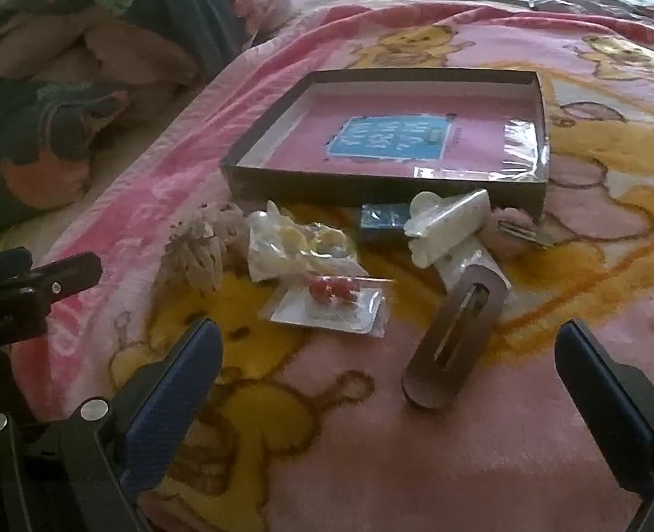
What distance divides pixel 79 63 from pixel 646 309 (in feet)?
2.804

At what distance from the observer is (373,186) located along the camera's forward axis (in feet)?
1.067

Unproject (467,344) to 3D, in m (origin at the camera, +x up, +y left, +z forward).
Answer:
(-0.045, -0.076, 0.214)

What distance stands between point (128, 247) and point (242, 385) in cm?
22.0

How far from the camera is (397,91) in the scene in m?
0.478

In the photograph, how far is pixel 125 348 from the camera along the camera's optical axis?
0.300 m

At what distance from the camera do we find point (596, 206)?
0.290 meters

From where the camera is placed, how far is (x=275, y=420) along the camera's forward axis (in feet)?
0.773

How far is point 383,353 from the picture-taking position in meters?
0.246

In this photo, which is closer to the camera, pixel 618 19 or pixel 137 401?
pixel 137 401

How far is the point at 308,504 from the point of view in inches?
7.99

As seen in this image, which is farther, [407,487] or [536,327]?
[536,327]

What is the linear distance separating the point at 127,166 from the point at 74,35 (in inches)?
11.46

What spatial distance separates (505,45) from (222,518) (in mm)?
699

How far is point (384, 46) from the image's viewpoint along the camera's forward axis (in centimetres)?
61.2

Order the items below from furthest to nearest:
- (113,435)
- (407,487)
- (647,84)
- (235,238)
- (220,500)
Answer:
(647,84) > (235,238) > (220,500) > (407,487) > (113,435)

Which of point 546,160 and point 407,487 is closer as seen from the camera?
point 407,487

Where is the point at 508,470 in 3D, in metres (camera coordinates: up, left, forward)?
(-0.112, -0.090, 0.182)

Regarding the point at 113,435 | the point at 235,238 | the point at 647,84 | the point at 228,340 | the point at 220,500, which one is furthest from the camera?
the point at 647,84

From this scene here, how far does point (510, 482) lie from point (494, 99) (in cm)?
41.5

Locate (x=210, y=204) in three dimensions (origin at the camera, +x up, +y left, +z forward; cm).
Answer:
(6.0, 12.1, 40.7)

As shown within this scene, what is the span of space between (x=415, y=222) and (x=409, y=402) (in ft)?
0.411

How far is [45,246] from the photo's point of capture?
1.465 ft
